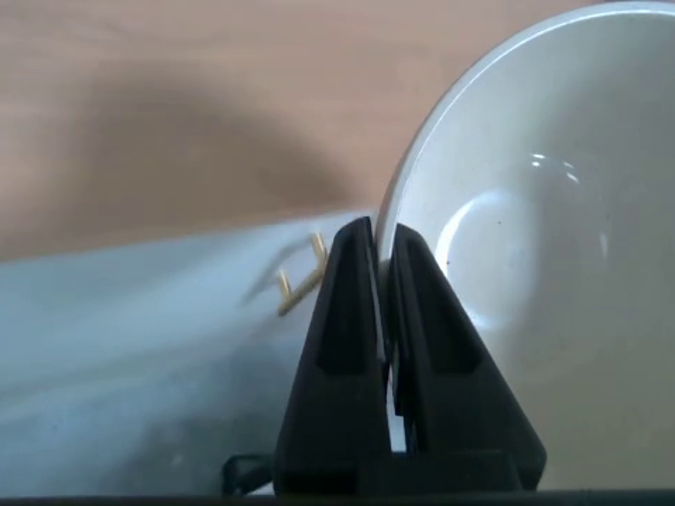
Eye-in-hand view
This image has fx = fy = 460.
Q1. Straight-line distance, the surface at <253, 165> to the surface at <664, 160>? Reply in plain English.
A1. Just about 6.9 inches.

Q2. From where the camera sits, does the surface at <626, 208> lie nearer than the surface at <288, 38>? True or false?
A2. true

Q3. How far away does the surface at <253, 165> sit from the point where this was shot? Reply in plain English.
A3. About 9.2 inches.

